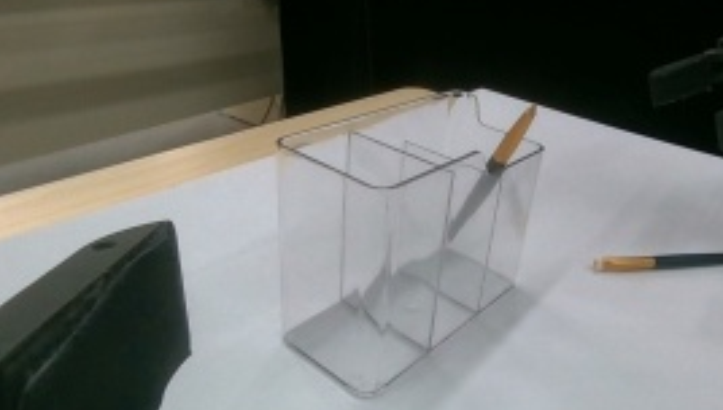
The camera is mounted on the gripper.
depth at the spot at <184, 79>:
176.7 centimeters
the spot at <594, 233> observed depth:
39.1 centimeters
distance from camera to the spot at <678, 52>:
105.8 centimeters
the spot at <638, 316> z-depth:
31.1 centimeters
farther object (the spot at <268, 284> | the spot at <1, 130>):
the spot at <1, 130>
distance camera to the spot at <357, 47>:
160.6 centimeters
real distance the spot at <268, 284> to the spot at <594, 233>:
22.2 centimeters
